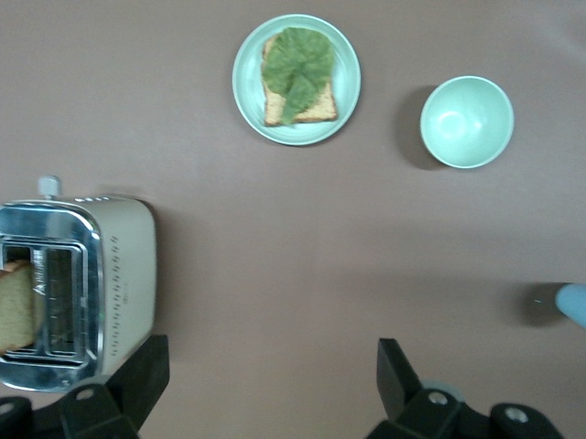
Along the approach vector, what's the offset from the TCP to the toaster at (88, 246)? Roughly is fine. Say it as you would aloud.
twenty-seven centimetres
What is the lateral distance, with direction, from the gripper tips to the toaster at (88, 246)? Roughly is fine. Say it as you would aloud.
twenty-five centimetres to the left
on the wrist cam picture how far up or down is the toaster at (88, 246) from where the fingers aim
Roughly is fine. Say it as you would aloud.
one centimetre up
